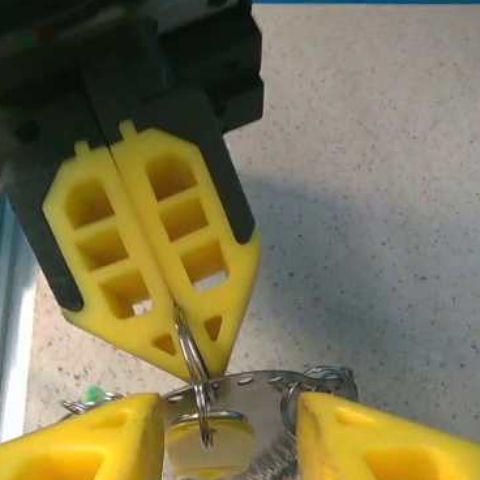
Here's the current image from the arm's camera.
Prompt: Is the robot's tool lined up with the yellow key at <215, 449>, allowing 1 cm of error?
Response: No.

Prompt: If the hand keeps moving straight where it points, how far until the fingertips are level with the yellow key at <215, 449> (cm)? Just the number.
Response: 1.7

